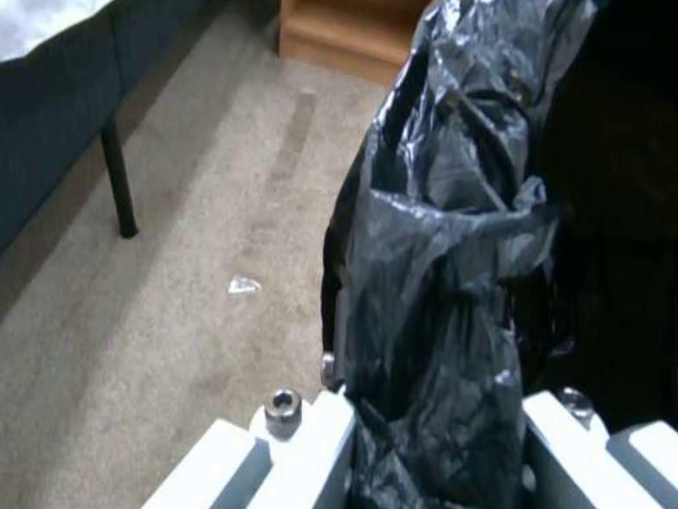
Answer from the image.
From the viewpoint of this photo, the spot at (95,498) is 0.49 meters away.
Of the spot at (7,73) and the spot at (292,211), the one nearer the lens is the spot at (7,73).
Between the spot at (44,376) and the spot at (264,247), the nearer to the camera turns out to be the spot at (44,376).
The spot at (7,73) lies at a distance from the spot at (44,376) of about 0.31 meters.
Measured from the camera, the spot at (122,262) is 0.70 meters away.
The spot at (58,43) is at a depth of 0.45 meters.
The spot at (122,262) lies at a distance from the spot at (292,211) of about 0.30 meters.
